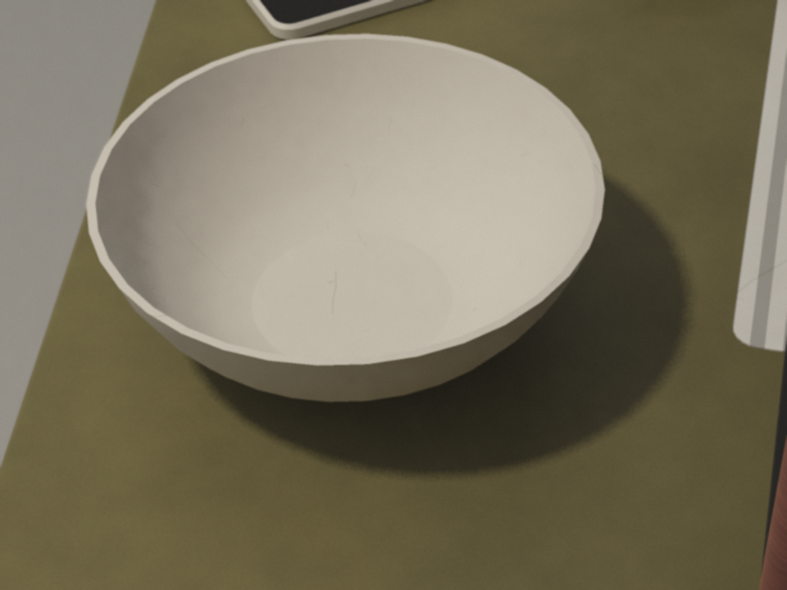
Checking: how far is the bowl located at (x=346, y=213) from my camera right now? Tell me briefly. Roughly 0.683 m from the viewpoint.
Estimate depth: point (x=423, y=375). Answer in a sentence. It's 0.566 m away.
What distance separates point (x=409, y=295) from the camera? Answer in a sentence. I'd say 0.651 m.
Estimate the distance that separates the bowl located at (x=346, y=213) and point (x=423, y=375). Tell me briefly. 0.133 m
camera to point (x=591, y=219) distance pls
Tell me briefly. Looks like 0.596 m.
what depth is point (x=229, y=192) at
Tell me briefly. Roughly 0.673 m.
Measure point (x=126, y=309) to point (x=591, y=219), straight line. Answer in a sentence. I get 0.177 m.
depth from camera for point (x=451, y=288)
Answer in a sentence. I'd estimate 0.653 m.
